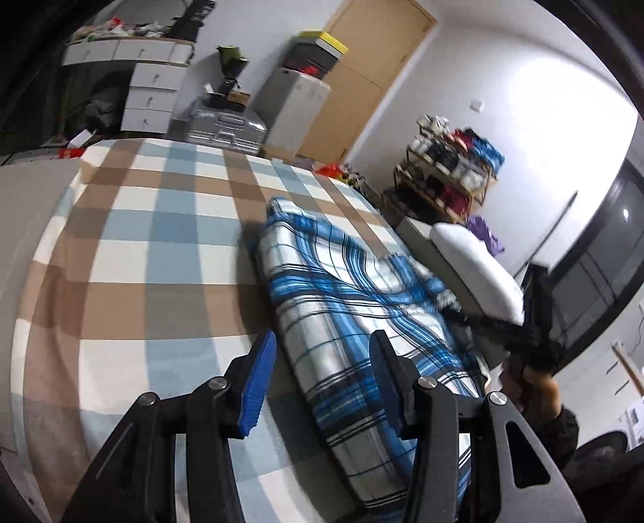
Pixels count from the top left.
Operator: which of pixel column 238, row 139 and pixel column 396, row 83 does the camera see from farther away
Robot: pixel column 396, row 83
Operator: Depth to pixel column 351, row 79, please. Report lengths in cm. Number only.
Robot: 164.9
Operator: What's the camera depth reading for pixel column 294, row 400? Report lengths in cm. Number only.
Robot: 17.8
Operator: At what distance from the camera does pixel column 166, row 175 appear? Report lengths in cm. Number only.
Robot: 27.2
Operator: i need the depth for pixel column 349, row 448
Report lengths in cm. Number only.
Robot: 13.3
